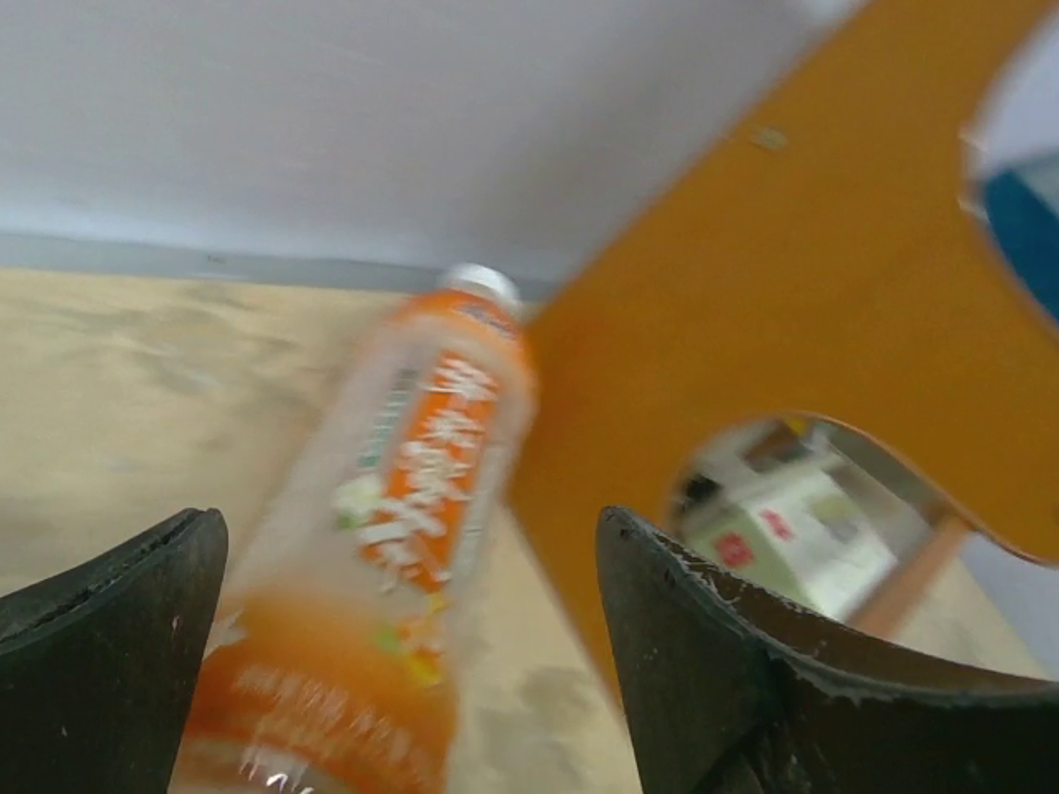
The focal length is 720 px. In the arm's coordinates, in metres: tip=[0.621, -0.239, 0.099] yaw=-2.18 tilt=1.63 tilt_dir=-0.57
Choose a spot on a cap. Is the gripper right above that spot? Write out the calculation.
Cap: pixel (470, 277)
Spot straight below the gripper: (367, 558)
Error right in the image ≈ 0.029 m
Error up in the image ≈ 0.128 m
Image right, in the arm's axes = (cos(yaw), sin(yaw)) = (cos(-2.18), sin(-2.18)) = (-0.572, -0.820)
Image up, in the arm's axes = (-sin(yaw), cos(yaw)) = (0.820, -0.572)
Move = error right × image right + error up × image up = 0.029 × (-0.572, -0.820) + 0.128 × (0.820, -0.572) = (0.088, -0.097) m
Goal = tip + move = (0.621, -0.239) + (0.088, -0.097) = (0.709, -0.336) m
Length of the move = √(0.088² + (-0.097)²) = 0.131 m
Lined up (within 0.02 m)? 0.131 ≥ 0.02, so no
